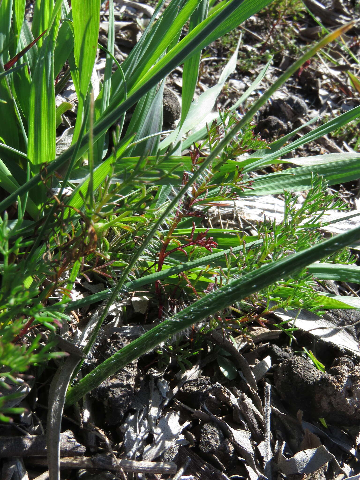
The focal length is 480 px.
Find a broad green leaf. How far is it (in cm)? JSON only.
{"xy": [97, 176], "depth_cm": 23.0}
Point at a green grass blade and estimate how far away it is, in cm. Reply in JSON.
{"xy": [162, 274], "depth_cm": 22.8}
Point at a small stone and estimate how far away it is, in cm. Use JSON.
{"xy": [170, 107], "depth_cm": 33.9}
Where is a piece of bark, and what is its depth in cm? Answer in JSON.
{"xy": [111, 463], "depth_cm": 20.9}
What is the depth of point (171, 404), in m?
0.242
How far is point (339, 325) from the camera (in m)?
0.293
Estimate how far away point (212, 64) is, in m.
0.445
